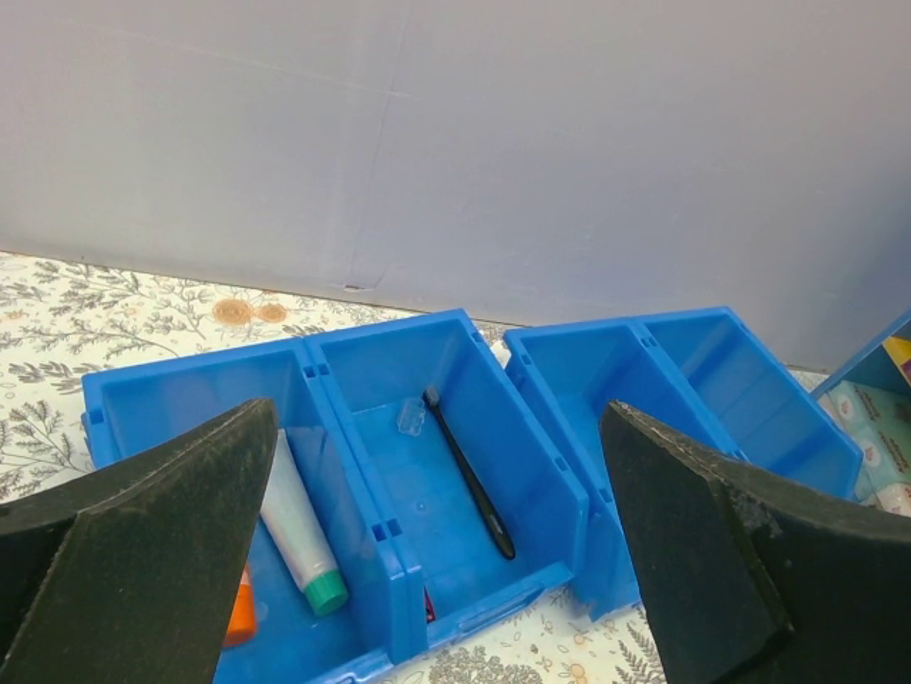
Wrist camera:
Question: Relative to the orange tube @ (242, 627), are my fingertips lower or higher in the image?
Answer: higher

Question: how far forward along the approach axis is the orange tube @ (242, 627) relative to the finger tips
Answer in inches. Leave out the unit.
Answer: 0.3

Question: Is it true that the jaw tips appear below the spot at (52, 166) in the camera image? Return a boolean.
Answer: true

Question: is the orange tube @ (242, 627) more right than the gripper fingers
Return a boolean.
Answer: false

